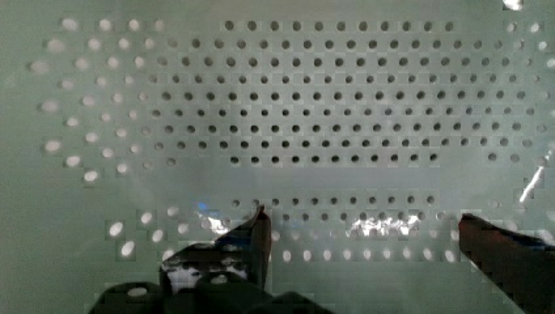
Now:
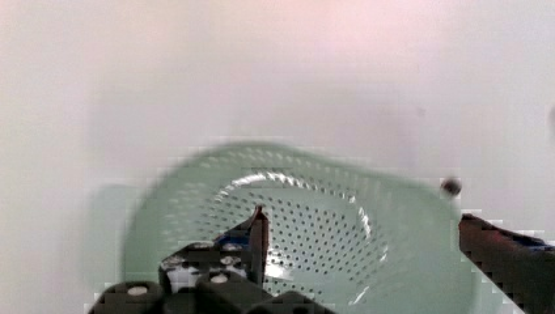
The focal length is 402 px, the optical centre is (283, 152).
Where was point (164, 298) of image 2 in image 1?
on the gripper
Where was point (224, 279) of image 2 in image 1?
on the gripper
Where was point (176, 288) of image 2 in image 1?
on the gripper
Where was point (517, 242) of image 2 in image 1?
on the gripper
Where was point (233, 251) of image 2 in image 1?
on the gripper
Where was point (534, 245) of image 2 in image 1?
on the gripper
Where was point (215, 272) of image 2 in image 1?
on the gripper
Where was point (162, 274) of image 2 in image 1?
on the gripper
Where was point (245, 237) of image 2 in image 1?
on the gripper
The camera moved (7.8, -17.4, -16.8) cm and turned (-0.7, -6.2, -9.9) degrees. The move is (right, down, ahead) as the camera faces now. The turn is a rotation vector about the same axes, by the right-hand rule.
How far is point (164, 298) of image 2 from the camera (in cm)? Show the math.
Same point in image 1: it moves with the camera, so can't triangulate
Estimated depth ≈ 9.5 cm
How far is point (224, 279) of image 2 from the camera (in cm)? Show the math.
Same point in image 1: it moves with the camera, so can't triangulate
Estimated depth ≈ 10.1 cm
